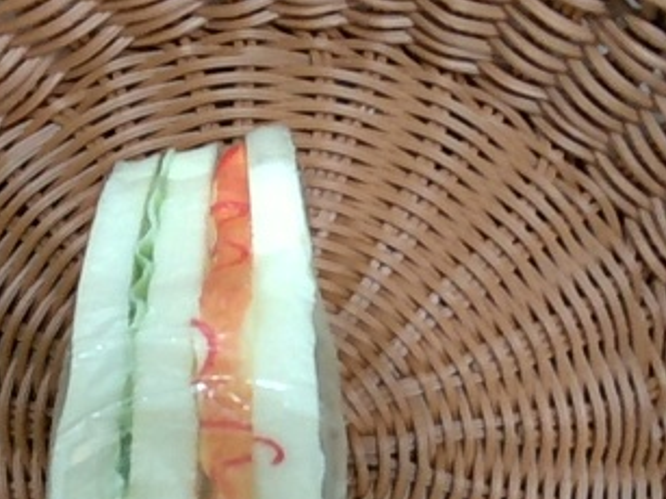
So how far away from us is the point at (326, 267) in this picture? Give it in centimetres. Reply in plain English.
Looking through the camera, the point at (326, 267) is about 22.8 centimetres away.

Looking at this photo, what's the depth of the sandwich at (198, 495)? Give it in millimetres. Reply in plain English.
The camera is separated from the sandwich at (198, 495) by 138 millimetres.

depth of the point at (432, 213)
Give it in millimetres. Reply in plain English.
The point at (432, 213) sits 228 millimetres from the camera.

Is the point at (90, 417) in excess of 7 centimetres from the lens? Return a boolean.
true

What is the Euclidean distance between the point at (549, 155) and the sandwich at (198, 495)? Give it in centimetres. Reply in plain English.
Going straight from the point at (549, 155) to the sandwich at (198, 495) covers 13.7 centimetres.

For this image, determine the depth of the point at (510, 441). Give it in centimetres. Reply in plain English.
The point at (510, 441) lies at roughly 23.0 centimetres from the camera.

